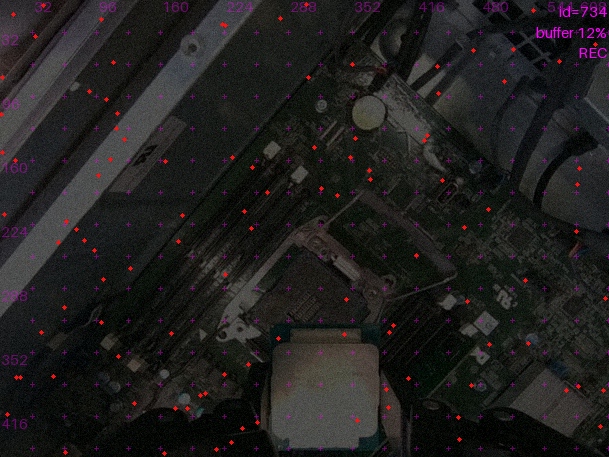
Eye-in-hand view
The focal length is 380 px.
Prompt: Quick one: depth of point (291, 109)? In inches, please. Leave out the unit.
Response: 8.9

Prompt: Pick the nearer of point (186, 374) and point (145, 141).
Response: point (145, 141)

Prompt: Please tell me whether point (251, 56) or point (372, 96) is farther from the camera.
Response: point (372, 96)

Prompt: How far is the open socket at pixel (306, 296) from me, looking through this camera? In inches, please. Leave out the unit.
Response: 9.2

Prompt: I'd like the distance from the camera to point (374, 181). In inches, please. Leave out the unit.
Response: 9.1

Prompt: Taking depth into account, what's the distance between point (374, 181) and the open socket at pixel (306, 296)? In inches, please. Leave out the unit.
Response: 3.2

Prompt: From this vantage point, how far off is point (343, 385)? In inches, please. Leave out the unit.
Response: 6.0

